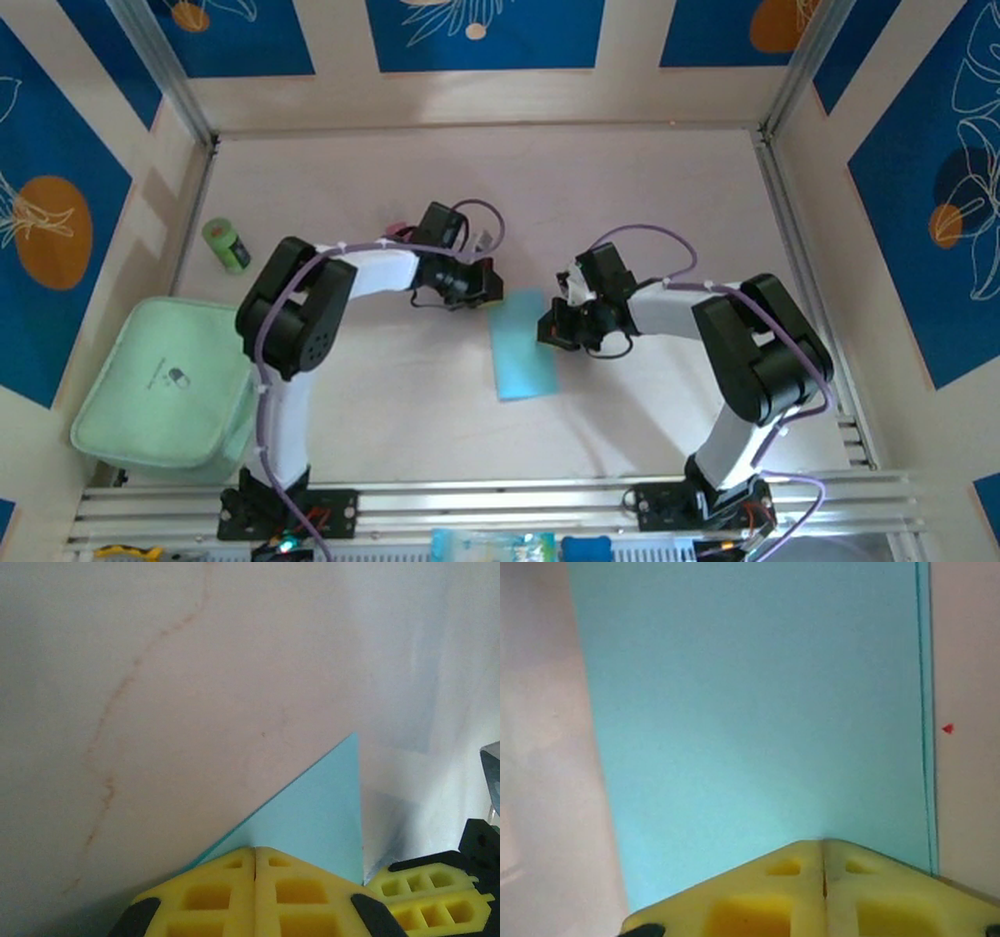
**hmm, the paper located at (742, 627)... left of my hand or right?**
For the paper located at (742, 627), it's left.

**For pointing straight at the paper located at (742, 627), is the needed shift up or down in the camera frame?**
It's up.

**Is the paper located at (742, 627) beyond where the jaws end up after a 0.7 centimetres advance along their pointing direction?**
Yes.

